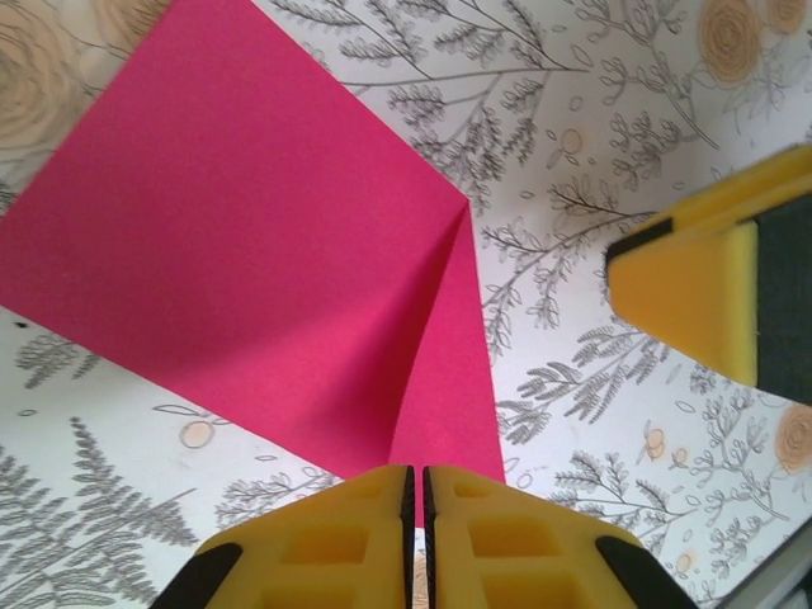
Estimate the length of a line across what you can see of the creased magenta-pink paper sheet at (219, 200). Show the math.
Physical size ≈ 13.0 cm
Edges: (77, 128), (482, 333)
Apparent size = √((482 - 77)² + (333 - 128)²) = 454 px
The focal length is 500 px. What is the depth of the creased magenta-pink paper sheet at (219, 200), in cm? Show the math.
Distance = focal length × physical size / apparent size = 500 × 13.0 / 454 = 14.3 cm
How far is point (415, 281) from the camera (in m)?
0.16
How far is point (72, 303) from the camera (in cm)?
12.4
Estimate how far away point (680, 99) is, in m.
0.20
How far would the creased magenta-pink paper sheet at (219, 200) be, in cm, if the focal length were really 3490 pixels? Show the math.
Distance = focal length × physical size / apparent size = 3490 × 13.0 / 454 = 99.9 cm
